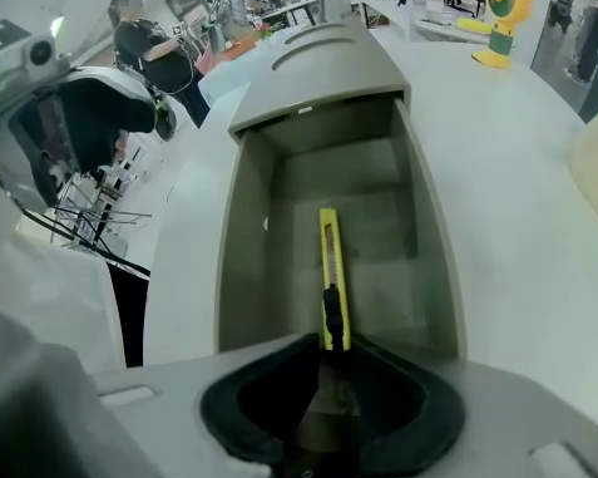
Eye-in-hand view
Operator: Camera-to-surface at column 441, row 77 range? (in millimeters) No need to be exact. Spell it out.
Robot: One hundred fifty-seven millimetres.
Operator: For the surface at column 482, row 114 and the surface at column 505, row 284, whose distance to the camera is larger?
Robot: The surface at column 482, row 114.
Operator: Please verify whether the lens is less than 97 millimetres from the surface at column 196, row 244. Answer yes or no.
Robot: No.
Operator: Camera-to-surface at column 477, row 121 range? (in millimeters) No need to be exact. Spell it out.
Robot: One hundred twenty-one millimetres.
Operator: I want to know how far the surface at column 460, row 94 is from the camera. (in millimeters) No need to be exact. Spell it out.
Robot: One hundred thirty-nine millimetres.
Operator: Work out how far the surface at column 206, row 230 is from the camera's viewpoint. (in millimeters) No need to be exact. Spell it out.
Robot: One hundred ninety-three millimetres.
